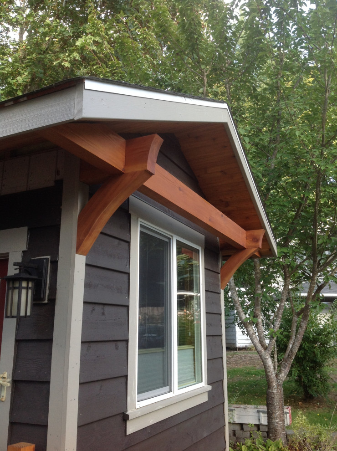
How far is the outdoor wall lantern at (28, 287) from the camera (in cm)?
215.8
